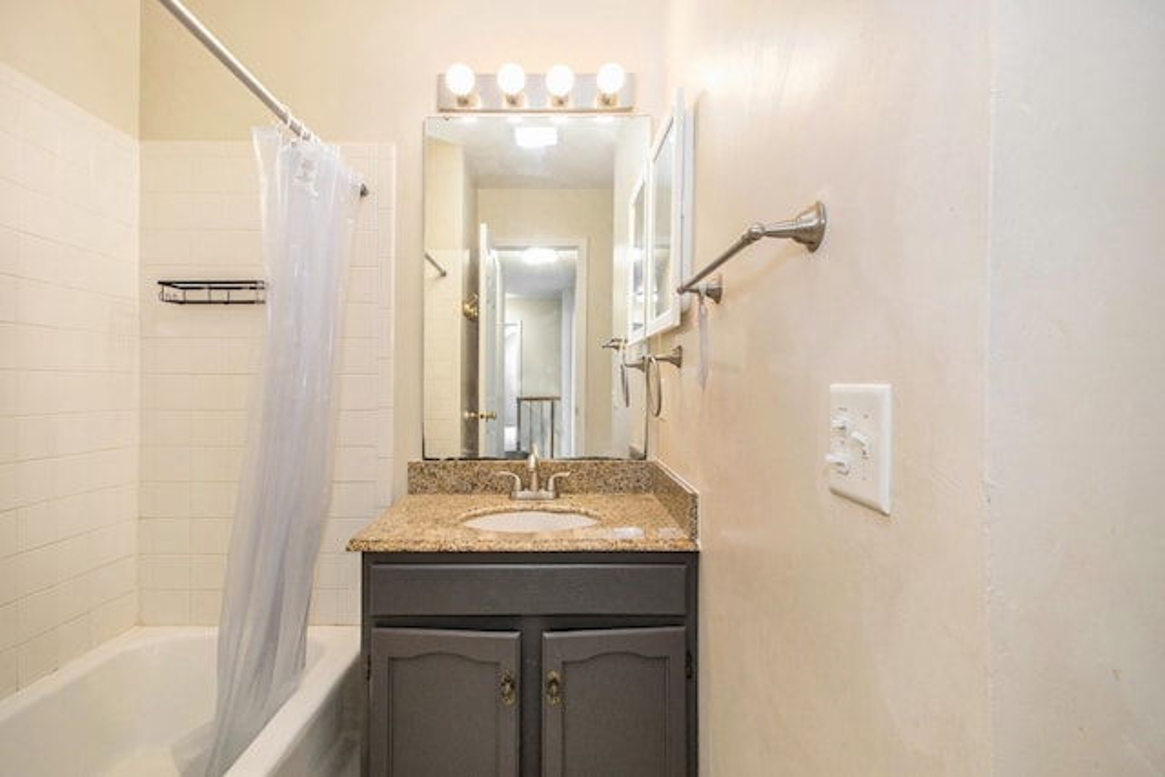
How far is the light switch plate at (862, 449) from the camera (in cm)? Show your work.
Edges: (862, 383), (862, 505)
Real size ≈ 12.9 cm
Size in the image = 505 - 383 = 122 px
Focal length ≈ 550 px
Distance = focal length · real size / size in the image = 550 · 12.9 / 122 = 58.2 cm
